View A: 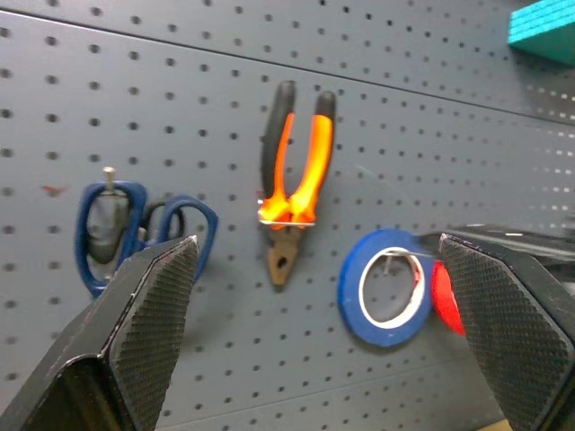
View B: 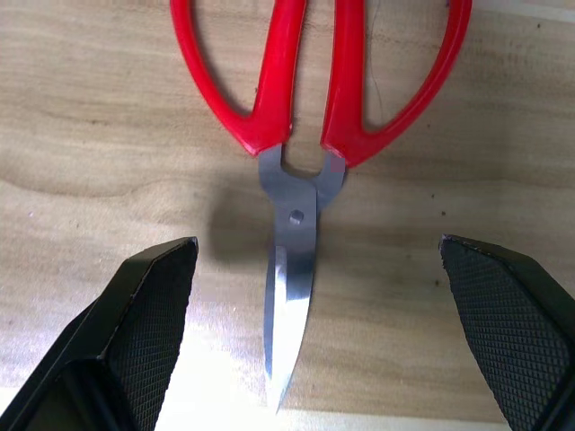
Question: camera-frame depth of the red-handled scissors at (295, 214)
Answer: Approximately 11.2 cm.

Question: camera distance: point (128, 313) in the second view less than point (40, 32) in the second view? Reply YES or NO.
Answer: YES.

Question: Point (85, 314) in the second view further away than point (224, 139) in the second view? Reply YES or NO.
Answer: NO.

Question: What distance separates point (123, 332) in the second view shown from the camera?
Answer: Point (123, 332) in the second view shown sits about 6.2 cm away.

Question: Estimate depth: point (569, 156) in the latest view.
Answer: The camera is 12.1 cm from point (569, 156) in the latest view.

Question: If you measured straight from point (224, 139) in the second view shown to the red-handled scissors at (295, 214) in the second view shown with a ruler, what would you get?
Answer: 3.3 cm

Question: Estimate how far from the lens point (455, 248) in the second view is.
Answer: Approximately 9.3 cm.

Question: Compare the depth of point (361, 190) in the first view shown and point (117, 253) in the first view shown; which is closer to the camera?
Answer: Pretty sure it's point (117, 253) in the first view shown.

